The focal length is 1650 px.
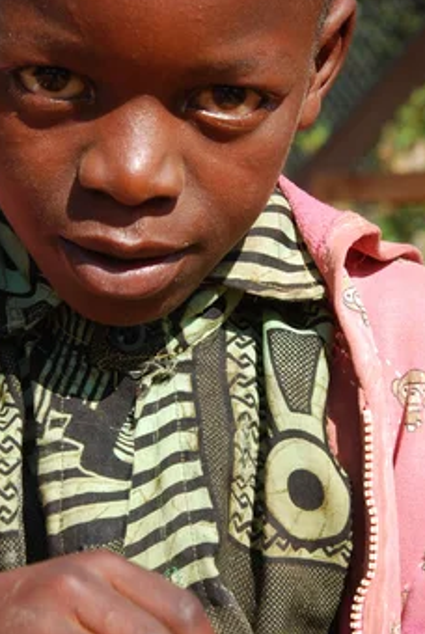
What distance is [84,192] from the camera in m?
1.66

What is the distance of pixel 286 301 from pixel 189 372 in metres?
0.15

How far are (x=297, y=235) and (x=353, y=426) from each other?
0.25 meters

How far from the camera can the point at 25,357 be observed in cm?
189

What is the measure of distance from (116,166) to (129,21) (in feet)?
0.46

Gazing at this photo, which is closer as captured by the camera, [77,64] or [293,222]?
[77,64]

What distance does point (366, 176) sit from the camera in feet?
21.2

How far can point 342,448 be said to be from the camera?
1901 millimetres

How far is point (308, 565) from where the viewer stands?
6.07ft

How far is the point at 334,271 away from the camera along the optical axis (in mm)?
1900

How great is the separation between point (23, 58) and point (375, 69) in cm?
670

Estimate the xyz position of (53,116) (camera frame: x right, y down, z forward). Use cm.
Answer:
(-16, -20, 168)

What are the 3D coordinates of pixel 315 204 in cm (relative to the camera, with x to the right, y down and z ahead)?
(13, -14, 201)

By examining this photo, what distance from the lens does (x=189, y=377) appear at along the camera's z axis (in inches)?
74.8

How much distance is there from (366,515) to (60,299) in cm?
42

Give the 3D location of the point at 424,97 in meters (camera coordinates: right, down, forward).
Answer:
(1.50, -1.55, 11.73)

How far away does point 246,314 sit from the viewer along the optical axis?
6.47 ft

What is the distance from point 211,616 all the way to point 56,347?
353mm

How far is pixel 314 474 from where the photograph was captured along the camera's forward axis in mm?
1866

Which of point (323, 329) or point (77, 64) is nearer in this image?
point (77, 64)
